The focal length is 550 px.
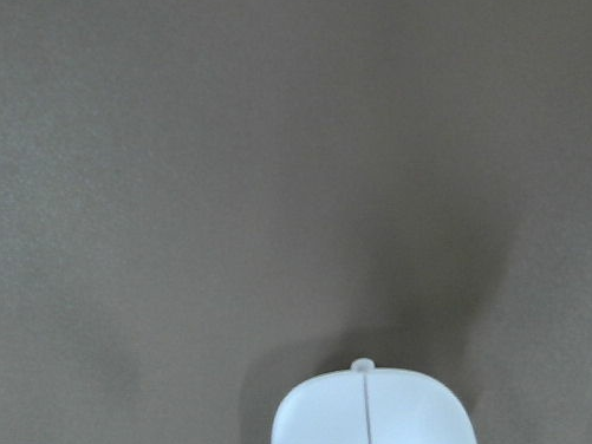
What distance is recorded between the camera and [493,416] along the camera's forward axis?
158 mm

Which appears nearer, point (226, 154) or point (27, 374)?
point (226, 154)

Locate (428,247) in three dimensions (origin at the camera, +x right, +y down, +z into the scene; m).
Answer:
(0.035, 0.007, 0.143)

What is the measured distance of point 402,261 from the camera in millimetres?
145

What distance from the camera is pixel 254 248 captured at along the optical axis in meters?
0.149

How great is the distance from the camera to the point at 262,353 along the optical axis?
0.527 feet

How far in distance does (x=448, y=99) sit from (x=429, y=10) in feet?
0.068

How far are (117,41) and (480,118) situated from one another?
8.9cm

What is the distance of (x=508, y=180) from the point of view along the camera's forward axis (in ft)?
0.440

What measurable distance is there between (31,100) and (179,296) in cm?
6.4

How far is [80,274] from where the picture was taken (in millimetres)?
159

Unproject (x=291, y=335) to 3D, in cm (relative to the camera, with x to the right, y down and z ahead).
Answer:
(-0.1, 3.3, 15.7)

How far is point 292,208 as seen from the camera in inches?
5.67

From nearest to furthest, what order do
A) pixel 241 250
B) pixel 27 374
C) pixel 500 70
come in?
pixel 500 70, pixel 241 250, pixel 27 374

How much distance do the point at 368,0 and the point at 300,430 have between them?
0.109m

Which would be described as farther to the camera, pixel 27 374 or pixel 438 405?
pixel 27 374

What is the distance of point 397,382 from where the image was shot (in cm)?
14.1

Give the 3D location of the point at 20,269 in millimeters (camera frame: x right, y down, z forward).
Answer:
(-79, 14, 161)

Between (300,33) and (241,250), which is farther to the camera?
(241,250)

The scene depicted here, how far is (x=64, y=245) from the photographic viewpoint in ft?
0.514

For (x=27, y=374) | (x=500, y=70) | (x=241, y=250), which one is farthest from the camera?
(x=27, y=374)

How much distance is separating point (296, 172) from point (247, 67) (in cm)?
2.8

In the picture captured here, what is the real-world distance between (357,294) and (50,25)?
103 mm
